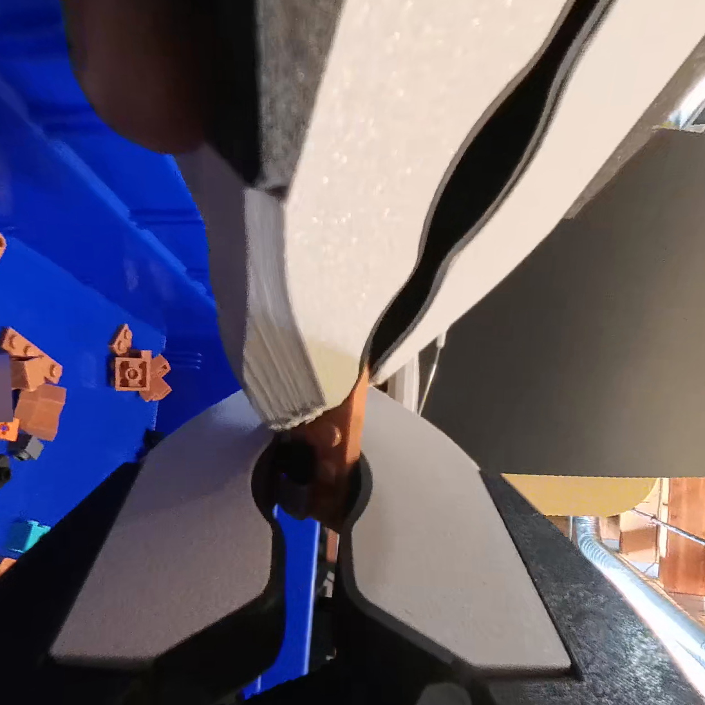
The real-world distance between the spot at pixel column 27, row 206 and the spot at pixel column 93, row 302 is approximately 0.073 m.
The z-distance from the camera to the spot at pixel column 463, row 606 is 0.069 m.
Of the spot at pixel column 93, row 302 and the spot at pixel column 331, row 671, the one with the larger depth is the spot at pixel column 93, row 302.
When the spot at pixel column 27, row 206 and the spot at pixel column 272, row 419 are compared by distance to the camera, the closer is the spot at pixel column 272, row 419.
The picture puts the spot at pixel column 286, row 411 at a depth of 0.090 m.
Going straight from the spot at pixel column 272, row 419 to the spot at pixel column 183, row 605 covers 0.036 m.
The camera sees the spot at pixel column 183, row 605 at a depth of 0.064 m.
